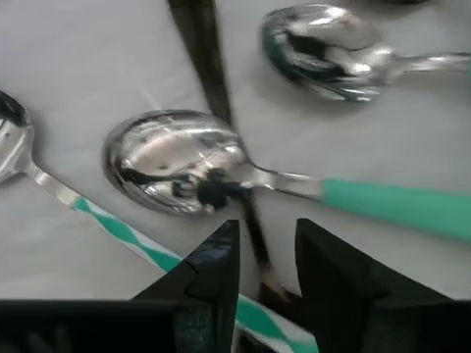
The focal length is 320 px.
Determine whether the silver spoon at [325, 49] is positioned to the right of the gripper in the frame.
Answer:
yep
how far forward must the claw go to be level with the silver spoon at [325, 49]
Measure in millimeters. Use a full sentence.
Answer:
Measured along the approach axis, the fingertips are short of the silver spoon at [325, 49] by 27 mm.
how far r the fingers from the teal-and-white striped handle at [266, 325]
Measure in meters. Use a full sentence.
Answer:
The separation between the fingertips and the teal-and-white striped handle at [266, 325] measures 0.032 m.
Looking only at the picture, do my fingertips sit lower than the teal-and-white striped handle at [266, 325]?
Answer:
Nope.
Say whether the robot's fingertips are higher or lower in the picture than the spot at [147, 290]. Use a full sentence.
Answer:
The robot's fingertips are higher in the picture.
